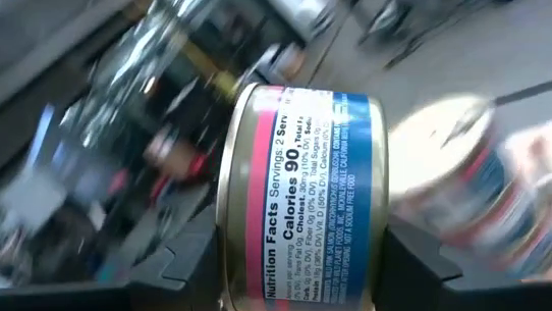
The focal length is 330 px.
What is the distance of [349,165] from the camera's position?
0.294 feet

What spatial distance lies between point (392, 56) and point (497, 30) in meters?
1.00

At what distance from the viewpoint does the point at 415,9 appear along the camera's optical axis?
3.26 metres

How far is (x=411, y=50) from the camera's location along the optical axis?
3.03 m

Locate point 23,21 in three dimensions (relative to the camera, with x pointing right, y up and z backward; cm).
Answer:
(-250.0, 132.1, -319.5)

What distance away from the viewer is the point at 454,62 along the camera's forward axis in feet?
7.83

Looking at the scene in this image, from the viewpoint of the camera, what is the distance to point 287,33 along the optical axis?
467.3 cm

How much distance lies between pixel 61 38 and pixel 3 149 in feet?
4.13

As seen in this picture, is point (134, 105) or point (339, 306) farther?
point (134, 105)

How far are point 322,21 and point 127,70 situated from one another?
2.60 metres

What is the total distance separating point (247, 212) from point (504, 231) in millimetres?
209

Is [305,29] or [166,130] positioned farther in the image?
[305,29]

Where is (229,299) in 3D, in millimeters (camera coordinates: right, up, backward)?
(-14, -43, -98)

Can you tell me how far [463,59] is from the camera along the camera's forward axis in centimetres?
233.6

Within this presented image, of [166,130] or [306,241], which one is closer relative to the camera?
[306,241]

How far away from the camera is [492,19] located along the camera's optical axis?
2415 mm

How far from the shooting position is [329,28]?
458.0 cm
